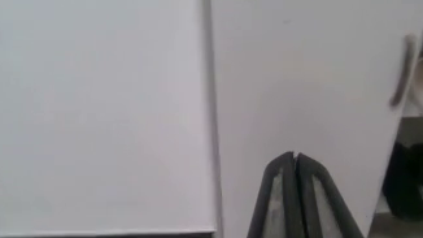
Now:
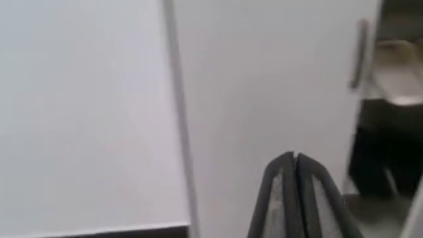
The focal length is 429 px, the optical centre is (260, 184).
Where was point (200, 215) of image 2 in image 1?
[225, 220]
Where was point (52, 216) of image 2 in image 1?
[80, 215]
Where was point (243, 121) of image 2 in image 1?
[277, 134]
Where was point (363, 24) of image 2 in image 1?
[410, 39]
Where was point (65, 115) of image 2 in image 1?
[99, 116]
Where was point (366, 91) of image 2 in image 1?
[406, 109]
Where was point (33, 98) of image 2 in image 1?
[68, 98]
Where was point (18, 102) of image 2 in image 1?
[55, 101]
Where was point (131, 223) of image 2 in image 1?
[157, 226]
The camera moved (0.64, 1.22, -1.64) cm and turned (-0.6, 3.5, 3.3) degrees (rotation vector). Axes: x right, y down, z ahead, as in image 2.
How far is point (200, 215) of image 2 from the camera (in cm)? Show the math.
In image 1: (225, 220)
Lens distortion: small
Corrected for the turn = (225, 220) rotated by (0.6, -3.5, -3.3) degrees = (201, 218)
Shift in y = 218 - 215 = 3 px, too small to triangulate
Depth by eye: about 63.3 cm
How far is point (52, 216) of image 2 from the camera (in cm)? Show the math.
In image 1: (80, 215)
Lens distortion: small
Corrected for the turn = (80, 215) rotated by (0.6, -3.5, -3.3) degrees = (51, 223)
Shift in y = 223 - 216 = 7 px, too small to triangulate
Depth by eye: about 95.2 cm
